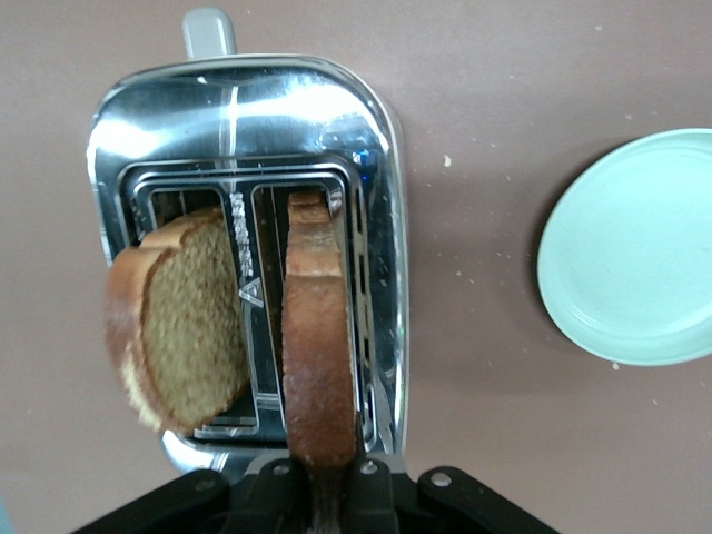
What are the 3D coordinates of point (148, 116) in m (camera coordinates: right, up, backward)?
(-0.095, 0.070, -0.192)

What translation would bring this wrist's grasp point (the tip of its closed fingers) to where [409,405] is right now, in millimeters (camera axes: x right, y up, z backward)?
(62, -76, -280)

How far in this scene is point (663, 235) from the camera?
355 millimetres

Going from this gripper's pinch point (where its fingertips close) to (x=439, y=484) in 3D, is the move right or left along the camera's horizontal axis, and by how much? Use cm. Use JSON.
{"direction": "right", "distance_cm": 3.0}

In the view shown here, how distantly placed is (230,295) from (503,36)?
10.93 inches

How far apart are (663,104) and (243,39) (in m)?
0.334

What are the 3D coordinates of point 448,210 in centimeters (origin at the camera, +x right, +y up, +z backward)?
(7.7, 5.3, -37.4)

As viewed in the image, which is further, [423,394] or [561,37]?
[423,394]

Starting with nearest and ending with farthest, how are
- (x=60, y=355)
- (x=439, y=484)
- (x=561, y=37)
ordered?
1. (x=439, y=484)
2. (x=561, y=37)
3. (x=60, y=355)

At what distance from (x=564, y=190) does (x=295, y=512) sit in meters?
0.338

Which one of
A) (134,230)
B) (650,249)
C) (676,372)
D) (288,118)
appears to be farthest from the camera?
(676,372)

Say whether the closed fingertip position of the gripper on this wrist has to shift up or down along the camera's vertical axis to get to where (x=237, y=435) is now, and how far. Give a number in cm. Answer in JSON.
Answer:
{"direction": "down", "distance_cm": 3.3}

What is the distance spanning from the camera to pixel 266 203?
206 mm

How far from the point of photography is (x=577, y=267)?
1.214ft

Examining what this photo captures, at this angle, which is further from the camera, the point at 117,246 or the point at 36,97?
the point at 36,97

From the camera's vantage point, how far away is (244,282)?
0.217 m

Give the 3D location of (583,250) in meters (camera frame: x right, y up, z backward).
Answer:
(0.190, 0.018, -0.365)

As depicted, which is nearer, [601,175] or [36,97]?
[601,175]

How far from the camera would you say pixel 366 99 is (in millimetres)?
185

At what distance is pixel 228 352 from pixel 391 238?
0.116 m

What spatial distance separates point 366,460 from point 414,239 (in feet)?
0.918

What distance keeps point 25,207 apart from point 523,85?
467mm

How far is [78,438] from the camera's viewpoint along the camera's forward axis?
1.661 ft

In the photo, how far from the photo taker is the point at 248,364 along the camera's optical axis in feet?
0.769

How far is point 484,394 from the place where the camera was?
43.1cm

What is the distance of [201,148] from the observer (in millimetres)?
192

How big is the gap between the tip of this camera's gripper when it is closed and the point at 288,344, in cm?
6.7
